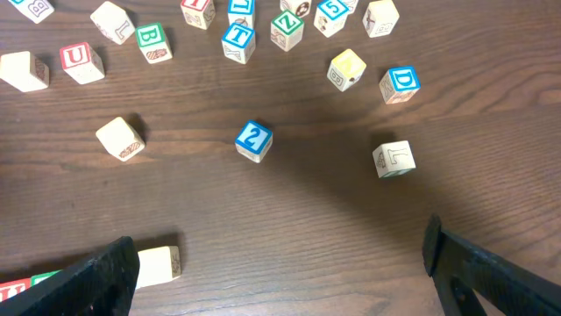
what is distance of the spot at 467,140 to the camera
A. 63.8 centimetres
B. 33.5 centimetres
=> B. 33.5 centimetres
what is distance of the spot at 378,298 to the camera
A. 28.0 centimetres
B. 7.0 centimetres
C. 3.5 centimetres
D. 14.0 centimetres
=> A. 28.0 centimetres
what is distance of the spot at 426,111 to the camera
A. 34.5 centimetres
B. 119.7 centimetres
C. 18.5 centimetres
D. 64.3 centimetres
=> A. 34.5 centimetres
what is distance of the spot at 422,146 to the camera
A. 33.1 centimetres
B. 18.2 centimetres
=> A. 33.1 centimetres
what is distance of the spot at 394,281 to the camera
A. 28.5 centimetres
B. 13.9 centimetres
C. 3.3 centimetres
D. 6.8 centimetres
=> A. 28.5 centimetres
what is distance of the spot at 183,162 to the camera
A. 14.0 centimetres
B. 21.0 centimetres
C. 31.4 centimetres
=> C. 31.4 centimetres
